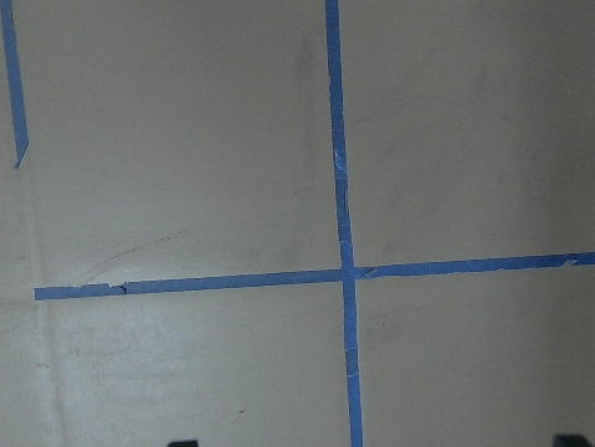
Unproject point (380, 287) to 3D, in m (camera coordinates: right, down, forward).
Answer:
(0.067, 0.052, 0.461)

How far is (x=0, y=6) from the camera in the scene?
0.449 meters

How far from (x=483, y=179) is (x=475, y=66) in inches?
3.41

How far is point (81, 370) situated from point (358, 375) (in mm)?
226

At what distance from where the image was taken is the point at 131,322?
0.472m

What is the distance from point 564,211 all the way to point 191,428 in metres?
0.351

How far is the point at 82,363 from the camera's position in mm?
478

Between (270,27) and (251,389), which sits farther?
(251,389)

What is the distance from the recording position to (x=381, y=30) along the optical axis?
0.440 metres

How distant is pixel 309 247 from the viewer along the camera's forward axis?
0.460m

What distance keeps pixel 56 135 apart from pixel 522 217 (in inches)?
14.54

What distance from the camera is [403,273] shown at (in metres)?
0.459

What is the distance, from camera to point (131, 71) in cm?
45.1

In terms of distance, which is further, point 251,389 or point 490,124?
point 251,389

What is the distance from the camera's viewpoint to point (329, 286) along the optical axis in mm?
463

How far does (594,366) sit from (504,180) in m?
0.174

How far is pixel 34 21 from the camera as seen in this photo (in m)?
0.450

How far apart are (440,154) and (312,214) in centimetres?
11.0

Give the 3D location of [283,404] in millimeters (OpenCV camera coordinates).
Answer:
(-11, 150, 475)

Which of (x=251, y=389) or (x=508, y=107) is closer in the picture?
(x=508, y=107)

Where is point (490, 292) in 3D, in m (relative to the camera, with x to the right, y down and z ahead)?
(0.156, 0.056, 0.458)
